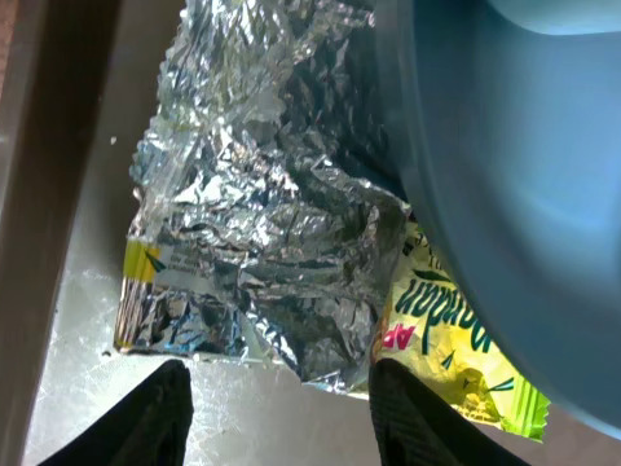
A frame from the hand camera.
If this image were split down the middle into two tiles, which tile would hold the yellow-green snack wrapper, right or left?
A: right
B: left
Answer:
A
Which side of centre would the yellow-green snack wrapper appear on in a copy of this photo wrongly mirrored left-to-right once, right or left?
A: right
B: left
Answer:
B
